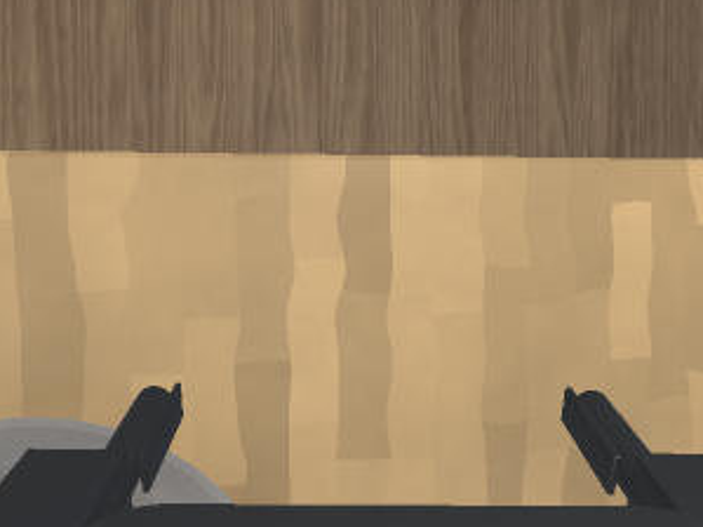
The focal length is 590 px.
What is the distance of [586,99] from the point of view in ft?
2.967

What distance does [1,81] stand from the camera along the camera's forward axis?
76.1 centimetres

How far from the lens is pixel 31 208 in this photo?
19.5 cm

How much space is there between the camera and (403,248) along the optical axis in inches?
8.58

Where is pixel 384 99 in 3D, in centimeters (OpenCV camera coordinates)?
(4.8, -24.1, 85.0)

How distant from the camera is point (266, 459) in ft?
0.702

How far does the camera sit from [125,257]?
201 millimetres

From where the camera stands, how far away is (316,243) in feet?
0.697

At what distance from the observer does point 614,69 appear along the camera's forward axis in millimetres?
909

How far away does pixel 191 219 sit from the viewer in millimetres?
204
